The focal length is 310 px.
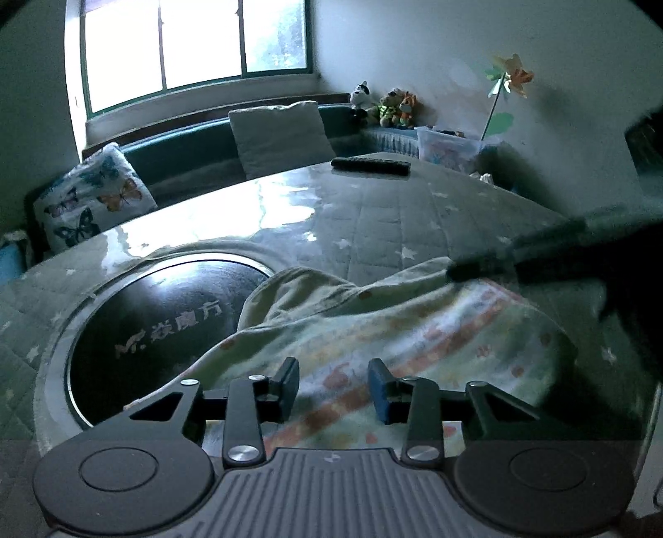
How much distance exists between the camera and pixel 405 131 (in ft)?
5.68

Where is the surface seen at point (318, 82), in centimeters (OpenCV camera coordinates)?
(-15.0, -197.4, 245.1)

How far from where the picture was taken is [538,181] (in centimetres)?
129.0

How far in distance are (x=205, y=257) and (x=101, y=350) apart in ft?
0.55

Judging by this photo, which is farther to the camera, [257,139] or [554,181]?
[257,139]

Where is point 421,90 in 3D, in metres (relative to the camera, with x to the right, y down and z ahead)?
(0.570, -1.314, 1.667)

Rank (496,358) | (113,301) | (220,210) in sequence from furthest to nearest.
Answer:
(220,210), (113,301), (496,358)

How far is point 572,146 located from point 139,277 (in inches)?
67.04

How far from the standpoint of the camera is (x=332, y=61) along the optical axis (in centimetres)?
218.3

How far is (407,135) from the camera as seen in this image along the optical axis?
170.3 cm

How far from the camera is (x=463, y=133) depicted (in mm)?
1545

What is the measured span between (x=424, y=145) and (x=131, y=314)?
167.5cm

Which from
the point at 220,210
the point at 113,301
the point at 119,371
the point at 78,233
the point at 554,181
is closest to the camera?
the point at 119,371

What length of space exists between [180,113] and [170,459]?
8.716ft

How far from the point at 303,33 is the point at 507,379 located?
3.25 meters

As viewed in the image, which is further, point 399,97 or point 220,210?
point 399,97

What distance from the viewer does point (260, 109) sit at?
159.5cm

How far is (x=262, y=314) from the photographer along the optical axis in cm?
24.5

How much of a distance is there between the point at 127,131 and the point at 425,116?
2.15 meters

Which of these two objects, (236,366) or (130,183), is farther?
(130,183)

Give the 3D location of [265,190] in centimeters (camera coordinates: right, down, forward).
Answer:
(-12.3, -17.7, 52.1)

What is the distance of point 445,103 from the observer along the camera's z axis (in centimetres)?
157.6

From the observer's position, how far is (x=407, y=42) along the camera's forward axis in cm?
152.6
